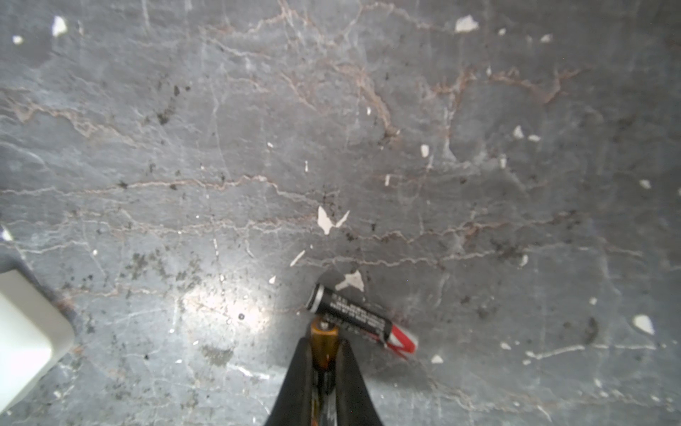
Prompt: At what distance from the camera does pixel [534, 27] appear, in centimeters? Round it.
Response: 8

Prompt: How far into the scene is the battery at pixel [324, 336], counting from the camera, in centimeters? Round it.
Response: 9

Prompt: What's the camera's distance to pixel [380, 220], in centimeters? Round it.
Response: 9

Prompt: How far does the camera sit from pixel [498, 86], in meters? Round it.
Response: 0.08

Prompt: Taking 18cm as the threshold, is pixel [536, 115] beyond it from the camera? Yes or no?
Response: No

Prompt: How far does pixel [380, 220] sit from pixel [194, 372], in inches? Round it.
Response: 4

